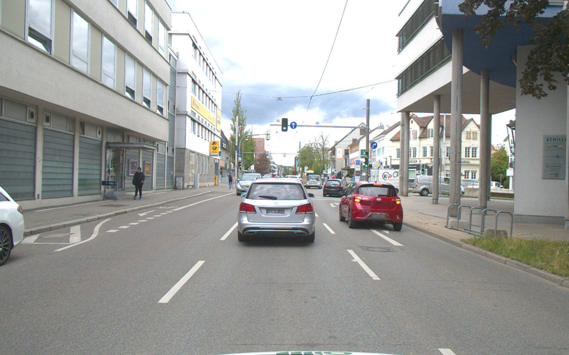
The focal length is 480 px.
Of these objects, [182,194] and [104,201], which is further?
[182,194]

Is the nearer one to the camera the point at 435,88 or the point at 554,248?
the point at 554,248

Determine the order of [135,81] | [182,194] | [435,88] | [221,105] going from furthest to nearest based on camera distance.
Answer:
[221,105]
[182,194]
[435,88]
[135,81]

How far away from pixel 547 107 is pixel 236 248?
15.5 meters

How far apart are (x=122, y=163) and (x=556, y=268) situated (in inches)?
978

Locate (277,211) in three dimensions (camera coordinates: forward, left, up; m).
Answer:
(10.24, 0.25, -0.75)

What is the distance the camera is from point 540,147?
19.7 m

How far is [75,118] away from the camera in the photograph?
21640mm

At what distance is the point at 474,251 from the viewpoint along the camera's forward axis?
1106cm

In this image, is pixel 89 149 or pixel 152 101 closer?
pixel 89 149

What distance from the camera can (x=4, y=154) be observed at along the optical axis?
53.0 feet

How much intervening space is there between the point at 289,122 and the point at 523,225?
23985mm

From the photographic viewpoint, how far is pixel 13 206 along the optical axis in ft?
27.7

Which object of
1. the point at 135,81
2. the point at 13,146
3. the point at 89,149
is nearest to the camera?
the point at 13,146

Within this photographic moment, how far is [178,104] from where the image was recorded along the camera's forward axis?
139 feet

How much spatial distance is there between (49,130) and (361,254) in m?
15.0

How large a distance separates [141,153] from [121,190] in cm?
463

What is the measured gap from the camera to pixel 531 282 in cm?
770

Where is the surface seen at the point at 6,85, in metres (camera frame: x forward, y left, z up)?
(14.59, 8.61, 2.60)

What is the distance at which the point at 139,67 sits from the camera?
28.5 meters

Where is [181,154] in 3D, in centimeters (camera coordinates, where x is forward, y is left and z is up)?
(4240, 950, 167)

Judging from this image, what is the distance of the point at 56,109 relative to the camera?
18950 millimetres

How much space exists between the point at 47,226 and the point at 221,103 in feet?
178
